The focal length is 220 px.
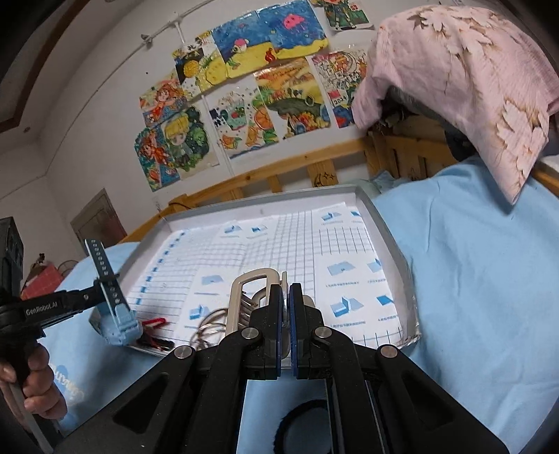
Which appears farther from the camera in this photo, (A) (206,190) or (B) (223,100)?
(A) (206,190)

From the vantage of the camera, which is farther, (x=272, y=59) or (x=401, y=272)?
(x=272, y=59)

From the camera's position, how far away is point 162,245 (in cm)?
34.0

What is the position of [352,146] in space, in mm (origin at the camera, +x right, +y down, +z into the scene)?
(312, -390, 852)

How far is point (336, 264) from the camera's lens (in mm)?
219

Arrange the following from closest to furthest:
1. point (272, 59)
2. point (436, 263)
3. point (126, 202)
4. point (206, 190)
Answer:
point (436, 263), point (272, 59), point (206, 190), point (126, 202)

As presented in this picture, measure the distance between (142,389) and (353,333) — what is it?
0.153 m

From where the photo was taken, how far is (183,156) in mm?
1009

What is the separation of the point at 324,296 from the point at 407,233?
10.9 cm

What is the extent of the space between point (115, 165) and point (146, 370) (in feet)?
4.792

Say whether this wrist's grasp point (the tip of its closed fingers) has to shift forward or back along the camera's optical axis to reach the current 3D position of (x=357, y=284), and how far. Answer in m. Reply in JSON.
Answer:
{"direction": "forward", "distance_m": 0.063}

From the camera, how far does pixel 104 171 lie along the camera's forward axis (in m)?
1.101

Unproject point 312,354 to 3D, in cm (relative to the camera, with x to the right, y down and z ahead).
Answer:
(1.1, 4.4, 7.1)

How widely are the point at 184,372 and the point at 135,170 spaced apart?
4.664ft

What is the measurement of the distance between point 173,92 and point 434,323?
128.1cm

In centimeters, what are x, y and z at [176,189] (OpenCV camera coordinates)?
(-59.1, -26.6, 110.2)

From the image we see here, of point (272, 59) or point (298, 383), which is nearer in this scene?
point (298, 383)

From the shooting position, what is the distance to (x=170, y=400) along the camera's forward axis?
0.138 ft

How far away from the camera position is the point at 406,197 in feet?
0.785

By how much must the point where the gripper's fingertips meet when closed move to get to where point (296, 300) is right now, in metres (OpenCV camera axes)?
(0.006, -0.005, -0.028)

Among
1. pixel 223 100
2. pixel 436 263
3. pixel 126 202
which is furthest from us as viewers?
pixel 126 202

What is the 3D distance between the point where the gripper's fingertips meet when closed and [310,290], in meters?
0.078

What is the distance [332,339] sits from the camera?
73 mm

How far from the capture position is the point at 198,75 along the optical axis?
0.792 m

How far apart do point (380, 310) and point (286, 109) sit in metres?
0.937

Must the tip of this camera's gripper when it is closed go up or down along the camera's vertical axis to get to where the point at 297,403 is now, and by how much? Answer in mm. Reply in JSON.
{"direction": "down", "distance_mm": 85}

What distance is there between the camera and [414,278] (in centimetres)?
15.3
